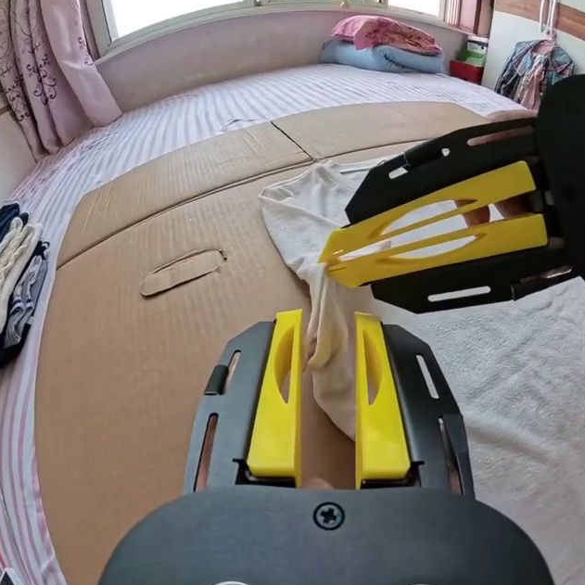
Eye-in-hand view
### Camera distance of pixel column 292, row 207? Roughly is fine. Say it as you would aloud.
thirty-seven centimetres

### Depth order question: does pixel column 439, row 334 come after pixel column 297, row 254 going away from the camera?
no

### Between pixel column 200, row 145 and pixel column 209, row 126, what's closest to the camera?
pixel column 200, row 145

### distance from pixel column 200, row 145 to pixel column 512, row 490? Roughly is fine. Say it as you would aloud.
eighty-nine centimetres

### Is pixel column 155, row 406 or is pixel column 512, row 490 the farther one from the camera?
pixel column 155, row 406

